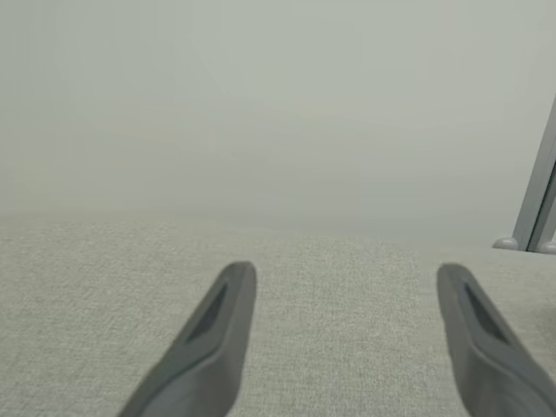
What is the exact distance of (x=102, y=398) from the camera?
25.3 centimetres

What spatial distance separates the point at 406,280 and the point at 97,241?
254 millimetres

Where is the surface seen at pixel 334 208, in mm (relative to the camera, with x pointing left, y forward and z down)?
(-89, 740, -2)

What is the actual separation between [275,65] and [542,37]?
1.161 ft

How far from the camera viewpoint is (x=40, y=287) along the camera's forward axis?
351 millimetres

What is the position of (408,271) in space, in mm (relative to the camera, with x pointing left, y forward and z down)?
(-104, 368, 49)

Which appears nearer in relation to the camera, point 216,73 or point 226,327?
point 226,327

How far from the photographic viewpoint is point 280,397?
247 millimetres

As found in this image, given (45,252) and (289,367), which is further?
(45,252)

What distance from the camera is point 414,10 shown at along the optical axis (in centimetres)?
60.5

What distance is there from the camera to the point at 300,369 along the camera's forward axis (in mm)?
265

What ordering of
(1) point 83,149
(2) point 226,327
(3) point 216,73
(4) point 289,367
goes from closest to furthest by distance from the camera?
(2) point 226,327 < (4) point 289,367 < (3) point 216,73 < (1) point 83,149

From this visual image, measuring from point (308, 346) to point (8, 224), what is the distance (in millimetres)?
313

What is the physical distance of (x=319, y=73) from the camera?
0.66 metres

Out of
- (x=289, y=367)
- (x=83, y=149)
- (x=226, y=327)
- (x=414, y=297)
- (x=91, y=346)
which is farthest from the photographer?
(x=83, y=149)

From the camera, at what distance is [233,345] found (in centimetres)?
8.6

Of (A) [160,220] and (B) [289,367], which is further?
(A) [160,220]

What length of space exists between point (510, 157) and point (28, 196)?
75.3 centimetres

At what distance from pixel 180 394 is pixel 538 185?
71.6 cm

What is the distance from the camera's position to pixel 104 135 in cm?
76.5

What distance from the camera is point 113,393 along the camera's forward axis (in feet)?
0.84

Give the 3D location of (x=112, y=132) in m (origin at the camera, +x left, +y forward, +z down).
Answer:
(0.238, 0.760, -0.110)

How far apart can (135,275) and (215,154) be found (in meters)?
0.40
